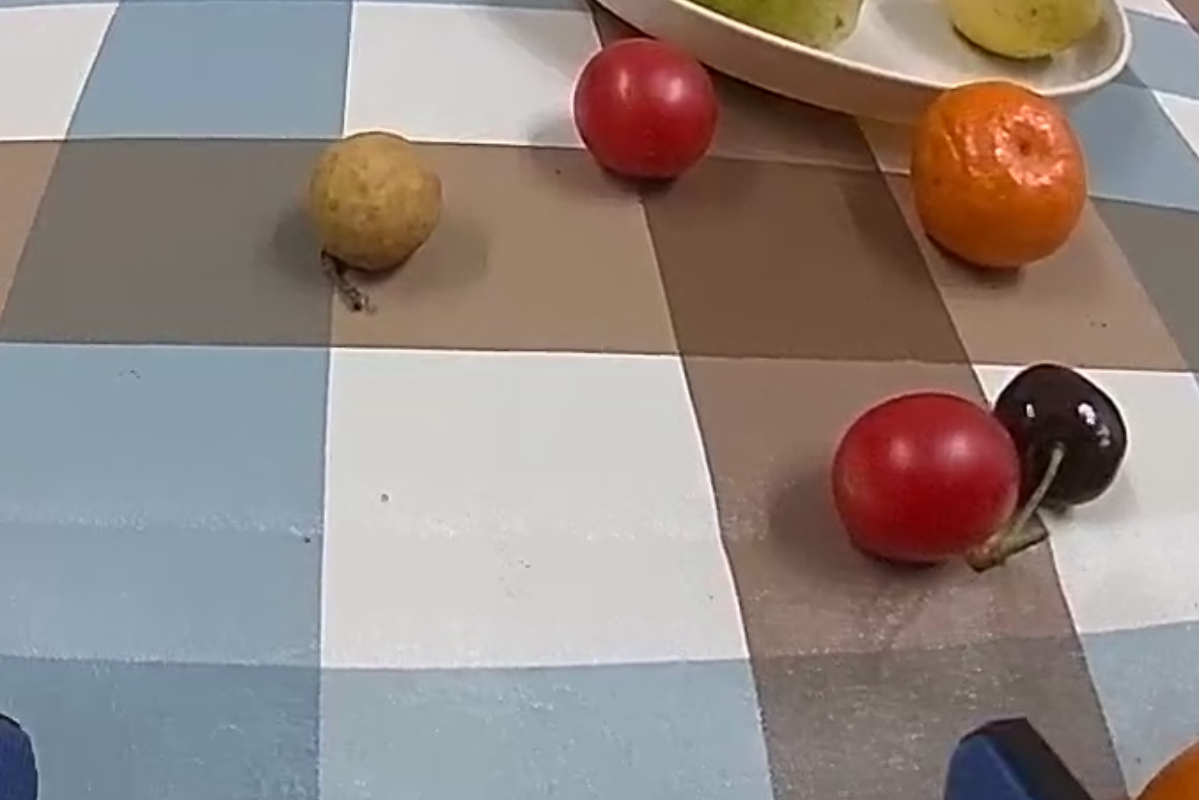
Exchanging the dark cherry at pixel <1052, 407> with the yellow fruit at pixel <373, 190>, does the dark cherry at pixel <1052, 407> travel toward the image's left or right side?
left
If the image were rotated 90 degrees counterclockwise, would the dark cherry at pixel <1052, 407> be above or below the yellow fruit at pixel <373, 190>?
above
